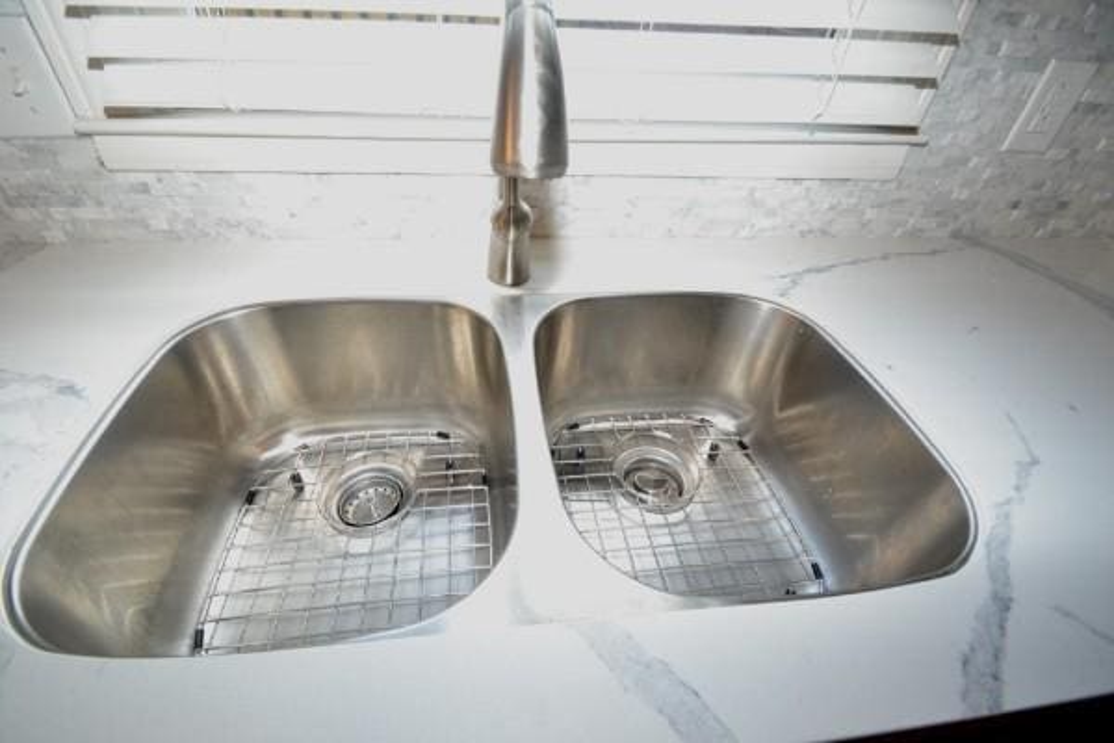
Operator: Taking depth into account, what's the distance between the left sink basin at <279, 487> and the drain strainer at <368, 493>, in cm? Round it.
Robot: The distance separating the left sink basin at <279, 487> and the drain strainer at <368, 493> is roughly 8 cm.
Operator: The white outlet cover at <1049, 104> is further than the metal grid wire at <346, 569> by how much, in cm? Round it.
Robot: Along the optical axis, the white outlet cover at <1049, 104> is offset behind the metal grid wire at <346, 569> by 15 cm.
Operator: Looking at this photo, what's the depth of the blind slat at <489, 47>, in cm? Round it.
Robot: The camera depth at the blind slat at <489, 47> is 57 cm.
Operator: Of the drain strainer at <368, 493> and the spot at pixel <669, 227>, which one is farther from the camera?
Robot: In this photo, of the spot at pixel <669, 227> and the drain strainer at <368, 493>, the more distant one is the spot at pixel <669, 227>.
